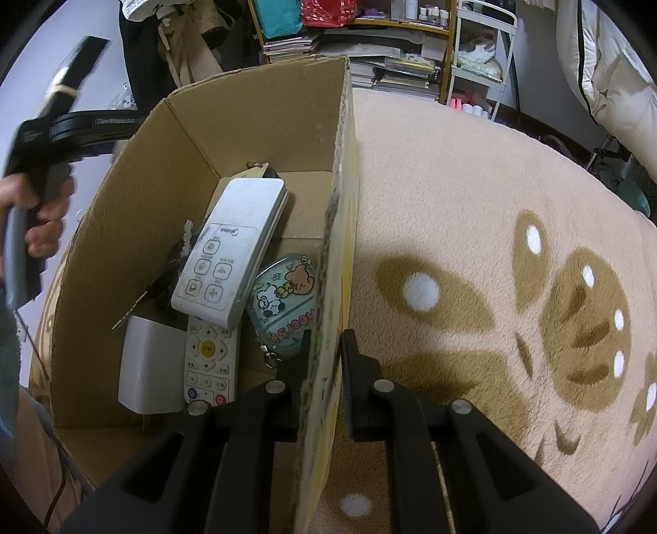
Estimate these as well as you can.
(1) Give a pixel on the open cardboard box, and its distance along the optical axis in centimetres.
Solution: (335, 229), 6.9 cm
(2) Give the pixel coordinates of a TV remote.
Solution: (209, 362)
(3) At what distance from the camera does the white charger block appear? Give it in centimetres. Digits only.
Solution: 12.2
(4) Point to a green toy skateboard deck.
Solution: Not in view
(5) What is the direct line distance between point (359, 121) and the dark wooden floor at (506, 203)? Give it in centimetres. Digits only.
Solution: Dark wooden floor not found
